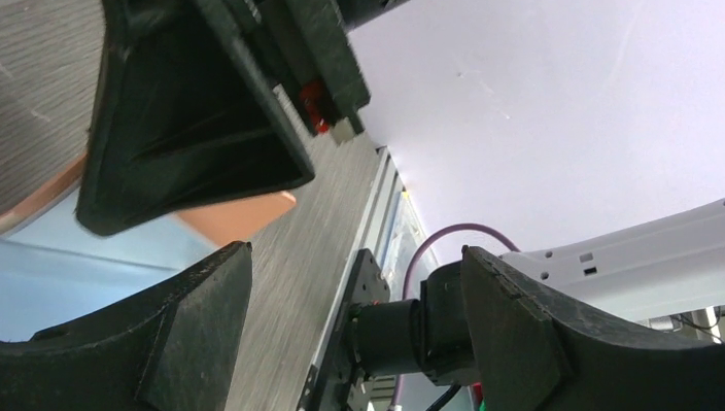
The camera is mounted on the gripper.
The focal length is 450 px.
farther from camera: pixel (222, 320) than pixel (259, 236)? (Y/N)
N
Pixel (41, 338) and pixel (555, 111): which is further from the camera?
pixel (555, 111)
Please verify whether the lens is less than 64 centimeters from pixel (642, 237). (Y/N)
Y
Give me the depth of pixel (361, 375). [cm]
38.3 centimeters
what is distance of pixel (436, 203) to the camera
[cm]
68.9 centimeters
How far off is pixel (555, 111) from pixel (222, 320) (cm)?
54.9 centimeters
